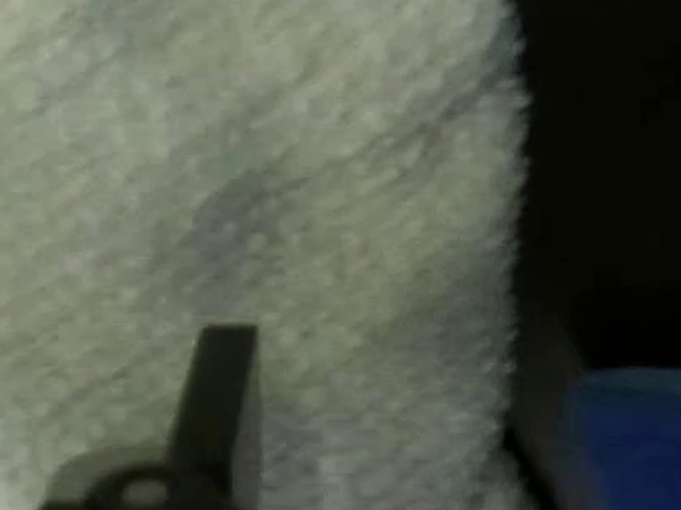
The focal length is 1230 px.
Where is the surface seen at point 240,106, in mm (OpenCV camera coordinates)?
(-14, -21, 170)

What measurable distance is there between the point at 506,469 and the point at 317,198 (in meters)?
0.059

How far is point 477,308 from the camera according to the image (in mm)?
183

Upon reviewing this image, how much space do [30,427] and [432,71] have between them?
7.9 cm

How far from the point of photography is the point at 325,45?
168mm

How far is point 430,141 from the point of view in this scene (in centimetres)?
17.3

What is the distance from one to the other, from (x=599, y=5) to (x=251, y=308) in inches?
2.67

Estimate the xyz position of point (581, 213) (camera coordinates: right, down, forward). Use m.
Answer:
(0.038, -0.007, 0.190)

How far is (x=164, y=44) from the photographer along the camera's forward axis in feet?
0.555

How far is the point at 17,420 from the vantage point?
183 millimetres

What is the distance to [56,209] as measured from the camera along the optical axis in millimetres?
176

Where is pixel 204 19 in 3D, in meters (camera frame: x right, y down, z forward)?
(-0.019, -0.033, 0.168)

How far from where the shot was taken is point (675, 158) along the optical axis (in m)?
0.185

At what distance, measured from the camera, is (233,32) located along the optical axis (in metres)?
0.168

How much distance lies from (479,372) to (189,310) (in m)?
0.045

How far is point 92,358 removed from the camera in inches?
7.14

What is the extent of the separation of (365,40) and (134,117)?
3.4cm
